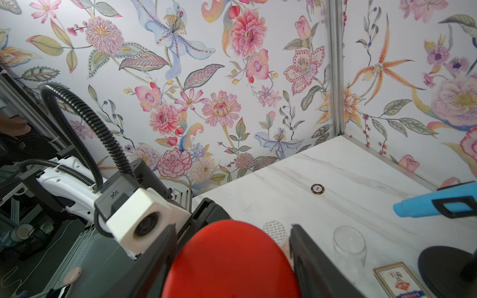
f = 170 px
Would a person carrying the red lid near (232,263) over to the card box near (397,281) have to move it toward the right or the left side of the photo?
Right.
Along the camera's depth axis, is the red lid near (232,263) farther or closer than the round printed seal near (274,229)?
Closer.
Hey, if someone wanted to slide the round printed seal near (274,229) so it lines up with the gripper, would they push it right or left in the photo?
Left.
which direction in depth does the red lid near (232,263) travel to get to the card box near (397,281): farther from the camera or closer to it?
Farther.
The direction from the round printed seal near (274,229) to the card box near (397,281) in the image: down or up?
Down.
